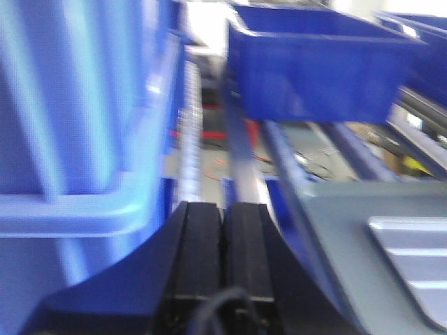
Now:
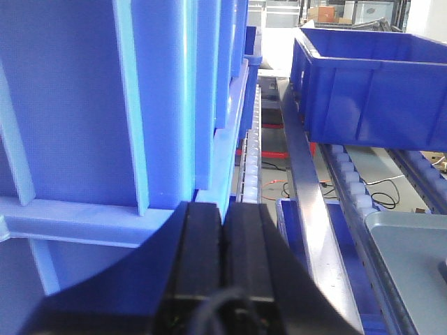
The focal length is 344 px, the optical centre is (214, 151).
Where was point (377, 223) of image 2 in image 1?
[311, 194]
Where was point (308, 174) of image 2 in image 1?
[246, 152]
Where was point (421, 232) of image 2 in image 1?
[351, 198]
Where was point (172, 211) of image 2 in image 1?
[87, 198]
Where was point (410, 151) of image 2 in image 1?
[338, 123]
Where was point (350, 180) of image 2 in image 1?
[285, 154]
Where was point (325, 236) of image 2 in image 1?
hidden
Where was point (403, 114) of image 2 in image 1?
[330, 88]
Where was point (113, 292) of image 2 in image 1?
on the gripper
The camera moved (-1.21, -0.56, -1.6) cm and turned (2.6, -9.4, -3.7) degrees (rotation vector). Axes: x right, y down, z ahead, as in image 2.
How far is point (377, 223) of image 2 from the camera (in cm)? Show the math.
Match in image 1: (311, 194)
Lens distortion: small
With the camera's turn undone = (311, 194) rotated by (-2.6, 9.4, 3.7) degrees = (373, 222)
Parallax in x = 373 - 377 = -4 px, too small to triangulate
Estimated depth ≈ 46.3 cm
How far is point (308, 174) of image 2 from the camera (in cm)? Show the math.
Match in image 1: (246, 152)
Lens distortion: small
With the camera's turn undone = (246, 152) rotated by (-2.6, 9.4, 3.7) degrees = (304, 172)
Parallax in x = 304 - 308 = -4 px, too small to triangulate
Estimated depth ≈ 55.1 cm
